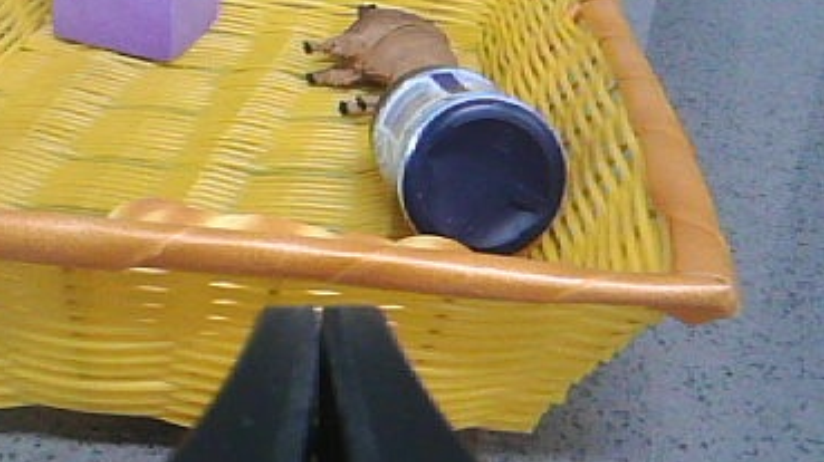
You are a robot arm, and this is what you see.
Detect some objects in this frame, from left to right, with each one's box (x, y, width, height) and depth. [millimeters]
brown toy animal: [304, 4, 154, 110], 464 mm
dark blue can: [373, 67, 194, 187], 313 mm

